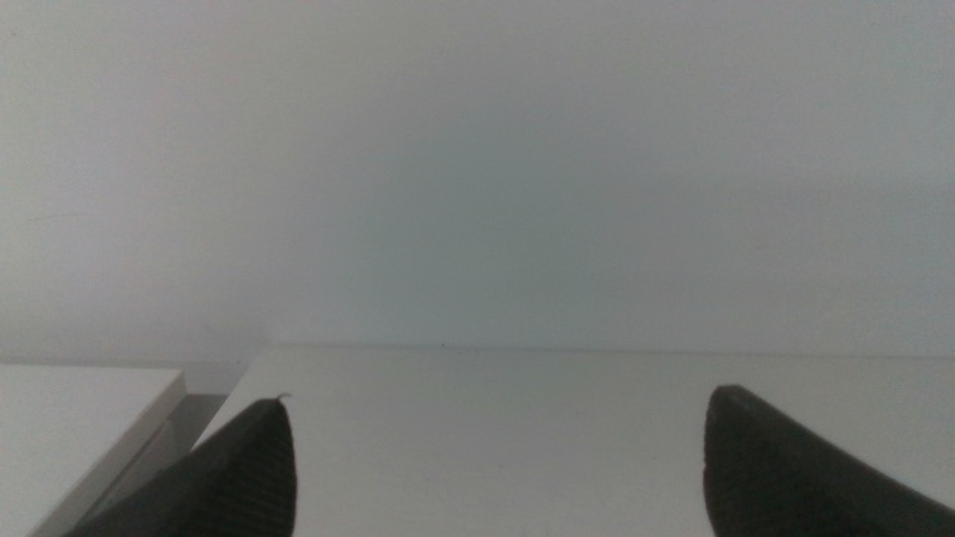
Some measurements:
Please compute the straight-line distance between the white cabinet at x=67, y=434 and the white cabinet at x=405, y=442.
Around 0.247 meters.
